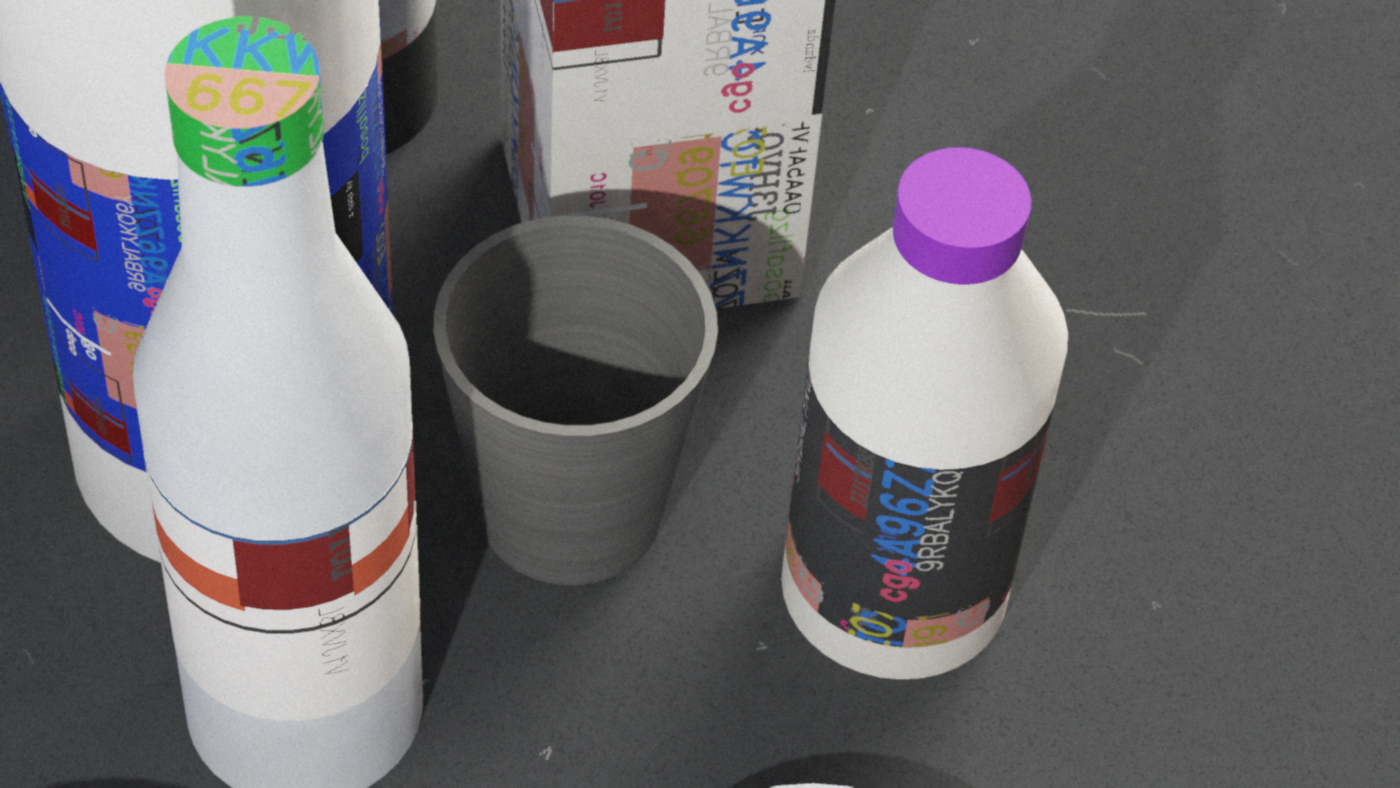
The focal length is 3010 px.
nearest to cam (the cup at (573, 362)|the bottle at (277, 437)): The bottle
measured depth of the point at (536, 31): 0.78 m
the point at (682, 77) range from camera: 0.77 m
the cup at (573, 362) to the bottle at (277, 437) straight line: 0.17 m
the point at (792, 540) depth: 0.77 m
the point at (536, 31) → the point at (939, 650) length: 0.19 m
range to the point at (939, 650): 0.77 m
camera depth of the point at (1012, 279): 0.69 m
